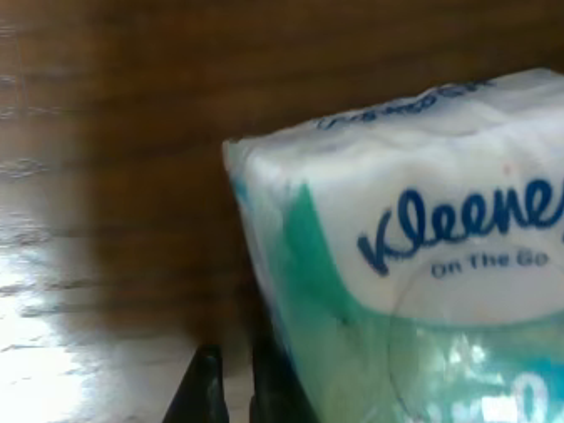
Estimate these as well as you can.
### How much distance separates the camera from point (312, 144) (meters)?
0.078 m

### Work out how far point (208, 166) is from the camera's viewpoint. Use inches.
3.4 in

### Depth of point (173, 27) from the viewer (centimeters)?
7.9 cm

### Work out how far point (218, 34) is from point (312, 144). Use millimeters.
22 mm

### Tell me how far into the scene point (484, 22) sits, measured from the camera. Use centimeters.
8.9 cm

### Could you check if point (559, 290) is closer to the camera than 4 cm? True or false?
false

